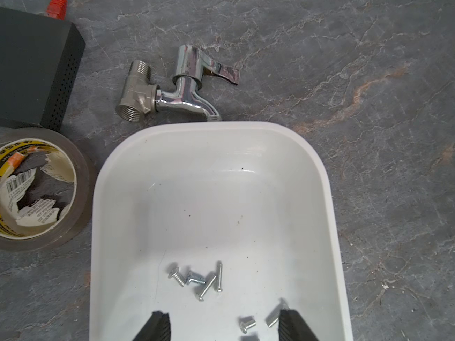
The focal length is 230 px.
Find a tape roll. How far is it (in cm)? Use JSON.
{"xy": [28, 193], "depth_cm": 21.2}
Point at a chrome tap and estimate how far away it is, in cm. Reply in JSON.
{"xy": [185, 96], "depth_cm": 22.0}
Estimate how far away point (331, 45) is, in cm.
26.7
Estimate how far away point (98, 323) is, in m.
0.141
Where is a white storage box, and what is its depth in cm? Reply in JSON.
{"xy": [332, 223], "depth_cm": 16.2}
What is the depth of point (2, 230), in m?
0.193
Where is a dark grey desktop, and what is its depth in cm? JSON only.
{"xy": [426, 244], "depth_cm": 23.3}
